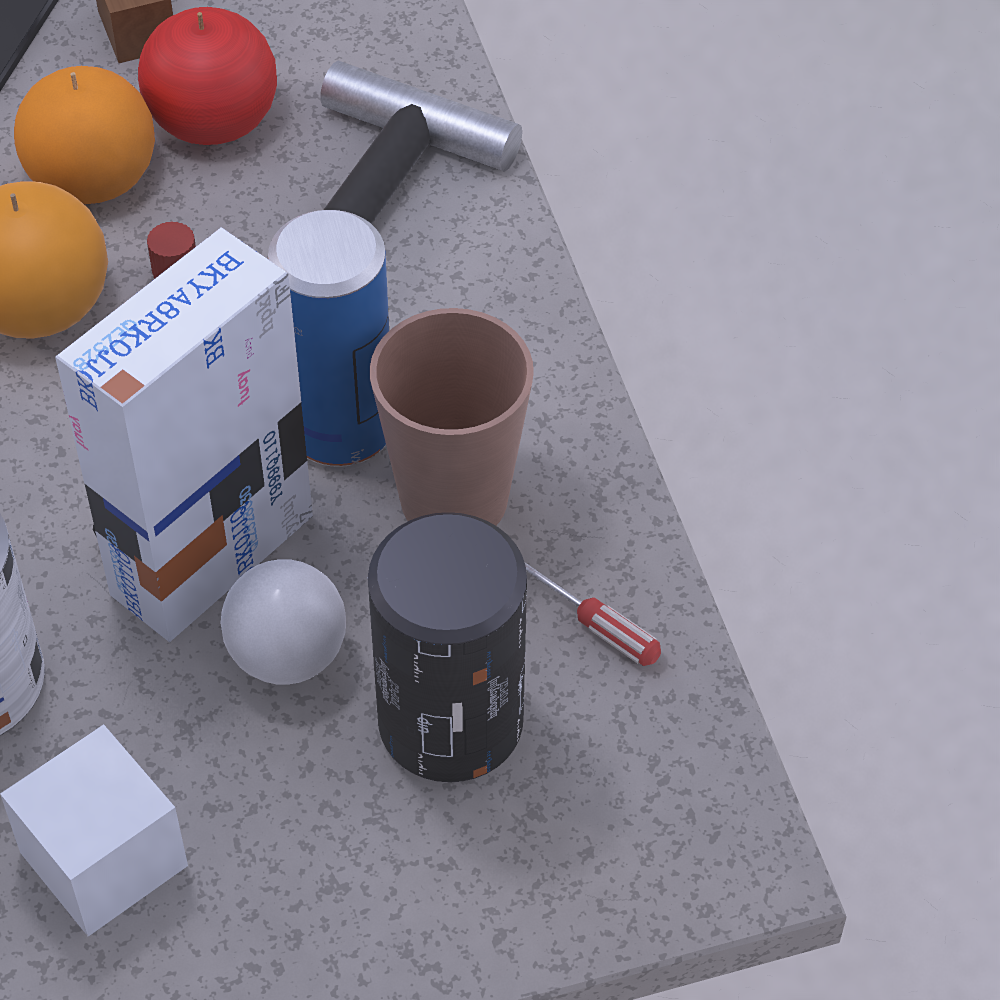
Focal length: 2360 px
Prompt: From this vantage point, how far off is the ball at [283, 621] in centimeters? A rough figure will do. Just the number.
Response: 104

Prompt: Which of these is closer to the viewer: the screwdriver at [609, 625] or the point at [411, 89]?
Response: screwdriver at [609, 625]

Prompt: Is it the point at [411, 482] or the point at [119, 10] that's farther from the camera?
Response: point at [119, 10]

Prompt: So is the block at [95, 829] further from the camera than 50 cm, would you say?
Response: yes

